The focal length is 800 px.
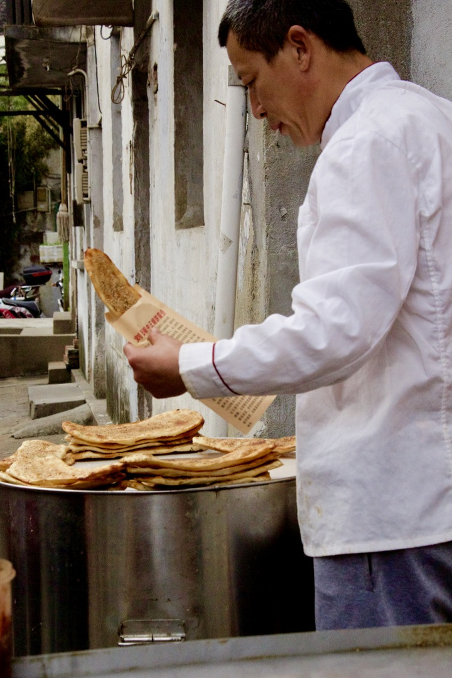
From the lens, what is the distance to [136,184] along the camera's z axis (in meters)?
7.18

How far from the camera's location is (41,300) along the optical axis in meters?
26.2

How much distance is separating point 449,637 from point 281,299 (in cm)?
209

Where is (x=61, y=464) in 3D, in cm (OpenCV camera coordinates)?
(-48, 37, 236)

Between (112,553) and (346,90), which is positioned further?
(112,553)

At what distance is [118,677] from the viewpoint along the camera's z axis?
120 centimetres

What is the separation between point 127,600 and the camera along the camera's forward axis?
2084 millimetres

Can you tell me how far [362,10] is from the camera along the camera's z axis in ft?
10.5

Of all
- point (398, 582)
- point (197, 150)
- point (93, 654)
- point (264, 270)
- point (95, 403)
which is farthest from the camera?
point (95, 403)

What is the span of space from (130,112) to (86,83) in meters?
5.21

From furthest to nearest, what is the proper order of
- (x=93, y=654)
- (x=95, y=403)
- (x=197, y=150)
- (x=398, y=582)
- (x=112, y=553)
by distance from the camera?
1. (x=95, y=403)
2. (x=197, y=150)
3. (x=112, y=553)
4. (x=398, y=582)
5. (x=93, y=654)

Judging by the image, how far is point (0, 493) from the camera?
2238mm

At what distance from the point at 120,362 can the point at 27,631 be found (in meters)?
6.39

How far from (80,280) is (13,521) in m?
11.8

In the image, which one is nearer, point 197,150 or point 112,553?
point 112,553

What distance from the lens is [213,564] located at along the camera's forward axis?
2102 mm

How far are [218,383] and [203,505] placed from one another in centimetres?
65

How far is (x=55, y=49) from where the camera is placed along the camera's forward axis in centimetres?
1135

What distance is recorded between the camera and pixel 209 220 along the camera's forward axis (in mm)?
4453

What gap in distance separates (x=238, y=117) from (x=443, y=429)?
2.16 metres

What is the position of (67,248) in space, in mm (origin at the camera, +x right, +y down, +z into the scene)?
(-4163, -2366, 21078)

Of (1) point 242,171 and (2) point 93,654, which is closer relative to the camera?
(2) point 93,654

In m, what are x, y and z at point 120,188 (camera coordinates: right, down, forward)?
(-1.22, -1.75, 9.34)
